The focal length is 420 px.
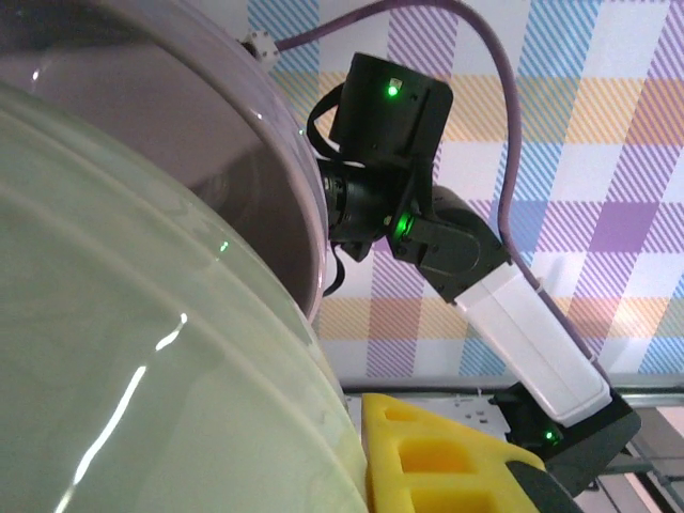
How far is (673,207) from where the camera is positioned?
643 mm

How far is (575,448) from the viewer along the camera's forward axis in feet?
1.181

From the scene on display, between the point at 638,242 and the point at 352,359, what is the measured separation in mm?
515

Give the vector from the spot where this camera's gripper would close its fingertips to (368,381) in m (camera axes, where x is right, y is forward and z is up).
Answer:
(0.061, 0.705, -0.199)

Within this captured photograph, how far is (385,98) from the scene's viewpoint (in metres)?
0.263

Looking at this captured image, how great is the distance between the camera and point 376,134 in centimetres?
27.0

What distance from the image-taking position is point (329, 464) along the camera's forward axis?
0.200 feet

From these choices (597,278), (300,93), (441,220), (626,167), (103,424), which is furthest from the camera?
(597,278)

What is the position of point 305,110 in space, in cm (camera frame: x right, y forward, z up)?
(-4.2, 56.9, 20.0)

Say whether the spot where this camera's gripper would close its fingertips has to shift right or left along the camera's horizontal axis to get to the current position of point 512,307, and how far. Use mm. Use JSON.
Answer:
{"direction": "right", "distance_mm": 136}

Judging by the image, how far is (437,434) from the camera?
0.071m

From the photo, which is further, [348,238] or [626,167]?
[626,167]

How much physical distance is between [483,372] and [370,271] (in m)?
0.316

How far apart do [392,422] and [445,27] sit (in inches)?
22.55

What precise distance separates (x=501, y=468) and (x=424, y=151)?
24.5 centimetres

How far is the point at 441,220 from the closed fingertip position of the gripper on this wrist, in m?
0.213

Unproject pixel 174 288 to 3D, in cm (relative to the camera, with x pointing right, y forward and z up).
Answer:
(-2.2, 5.7, -0.4)

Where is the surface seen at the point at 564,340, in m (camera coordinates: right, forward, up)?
(0.188, 0.341, -0.068)

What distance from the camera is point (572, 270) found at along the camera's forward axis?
2.266ft

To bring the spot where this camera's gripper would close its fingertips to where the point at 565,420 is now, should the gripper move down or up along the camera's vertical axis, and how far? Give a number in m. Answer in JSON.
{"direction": "down", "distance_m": 0.109}

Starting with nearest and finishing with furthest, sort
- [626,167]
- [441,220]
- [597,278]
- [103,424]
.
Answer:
[103,424]
[441,220]
[626,167]
[597,278]

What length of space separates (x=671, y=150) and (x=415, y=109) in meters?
0.556

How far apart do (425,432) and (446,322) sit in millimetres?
699

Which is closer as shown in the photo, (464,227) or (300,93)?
(464,227)

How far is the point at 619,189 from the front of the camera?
0.630m

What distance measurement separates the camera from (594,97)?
57.2 cm

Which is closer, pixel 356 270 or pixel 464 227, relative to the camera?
pixel 464 227
